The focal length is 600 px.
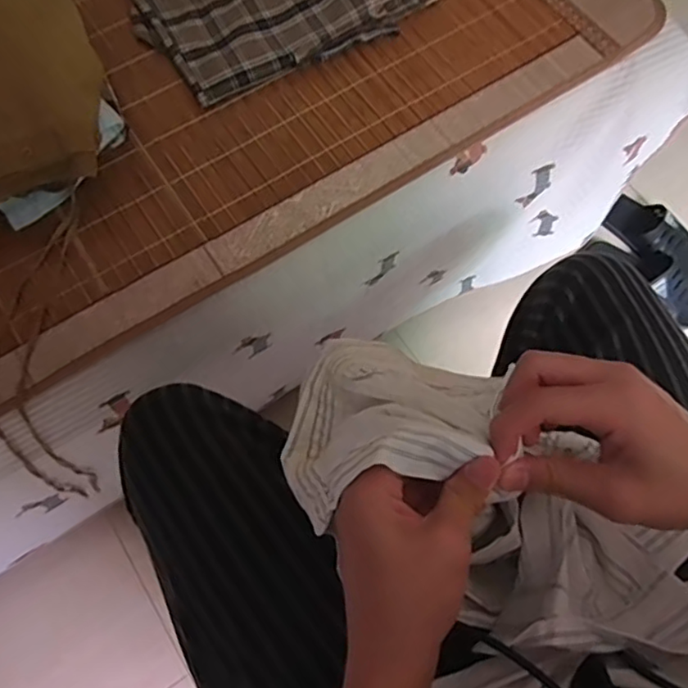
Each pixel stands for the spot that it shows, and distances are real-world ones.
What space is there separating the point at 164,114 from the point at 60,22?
0.451 feet

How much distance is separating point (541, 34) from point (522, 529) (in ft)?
2.071

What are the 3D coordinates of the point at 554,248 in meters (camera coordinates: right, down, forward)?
(0.364, -0.165, 1.042)

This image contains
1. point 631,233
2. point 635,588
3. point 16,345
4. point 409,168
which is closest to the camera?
point 635,588

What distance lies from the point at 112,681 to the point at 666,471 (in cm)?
95.7

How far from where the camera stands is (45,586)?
3.267 ft

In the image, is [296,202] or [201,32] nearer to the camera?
[296,202]

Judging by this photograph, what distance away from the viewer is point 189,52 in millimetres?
730

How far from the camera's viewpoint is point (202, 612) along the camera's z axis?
1.481 feet

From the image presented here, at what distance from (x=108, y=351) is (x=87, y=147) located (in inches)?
8.26

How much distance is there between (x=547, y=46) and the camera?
2.463 feet

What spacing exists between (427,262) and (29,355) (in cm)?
52.2

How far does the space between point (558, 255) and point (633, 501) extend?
804 mm

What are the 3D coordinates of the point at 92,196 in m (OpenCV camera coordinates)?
(-0.283, -0.166, 0.671)

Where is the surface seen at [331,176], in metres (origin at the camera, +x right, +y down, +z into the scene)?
(-0.015, -0.192, 0.687)

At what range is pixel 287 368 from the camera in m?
0.922

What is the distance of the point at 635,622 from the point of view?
1.310ft

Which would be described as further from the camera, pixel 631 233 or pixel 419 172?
pixel 631 233

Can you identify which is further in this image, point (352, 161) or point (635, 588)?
point (352, 161)

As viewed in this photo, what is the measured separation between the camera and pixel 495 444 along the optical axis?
339 millimetres

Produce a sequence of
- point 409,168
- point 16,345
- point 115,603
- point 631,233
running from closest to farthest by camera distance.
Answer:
point 16,345 → point 409,168 → point 115,603 → point 631,233

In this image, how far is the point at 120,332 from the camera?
2.017ft

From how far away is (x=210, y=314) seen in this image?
2.178 feet
